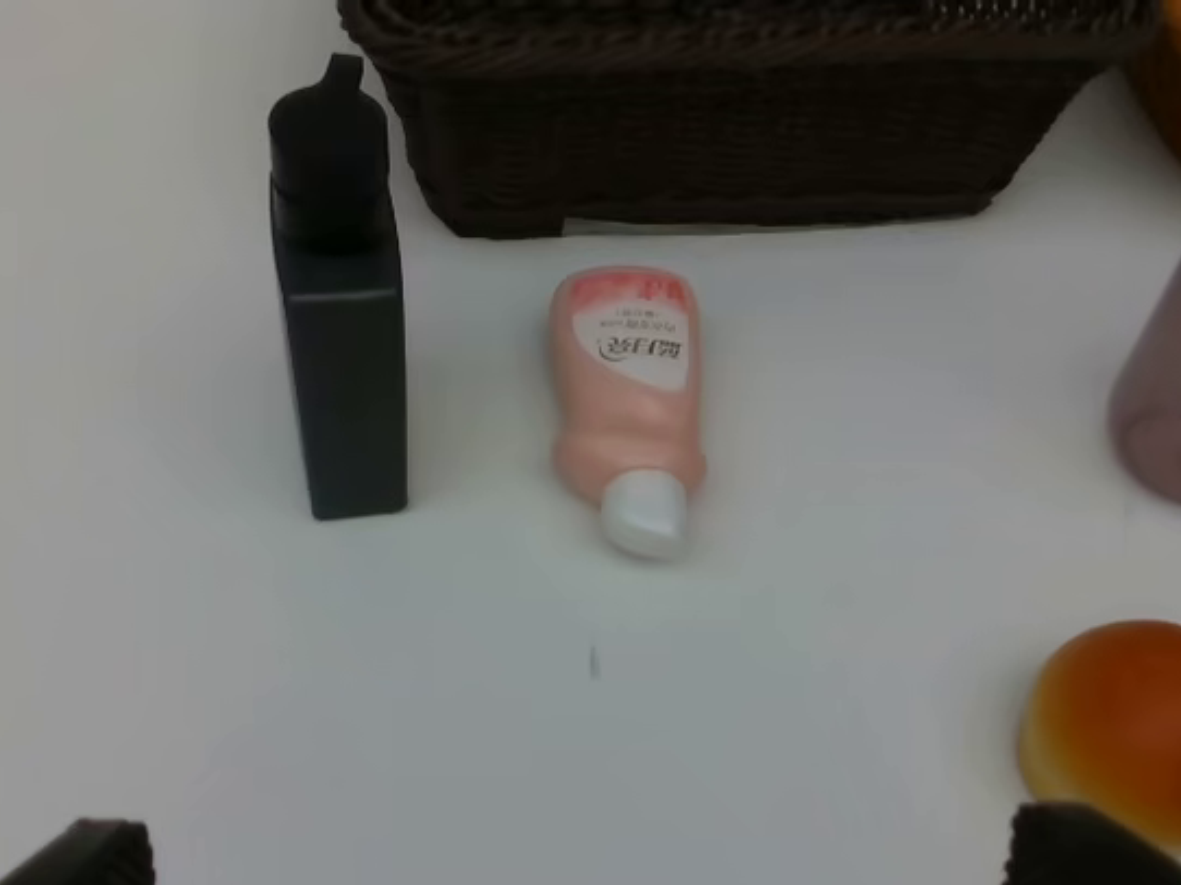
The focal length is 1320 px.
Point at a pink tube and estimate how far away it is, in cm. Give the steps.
Location: (628, 404)
Endpoints: (561, 415), (698, 410)
Apparent size = √((698 - 561)² + (415 - 410)²) = 137 px
Actual size ≈ 4.7 cm
Distance from the camera = focal length × actual size / apparent size = 1320 × 4.7 / 137 = 45.3 cm
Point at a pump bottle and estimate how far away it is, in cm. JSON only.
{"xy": [341, 328], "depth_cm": 37.5}
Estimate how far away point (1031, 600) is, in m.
0.448
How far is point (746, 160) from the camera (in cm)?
50.7
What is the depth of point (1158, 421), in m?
0.465
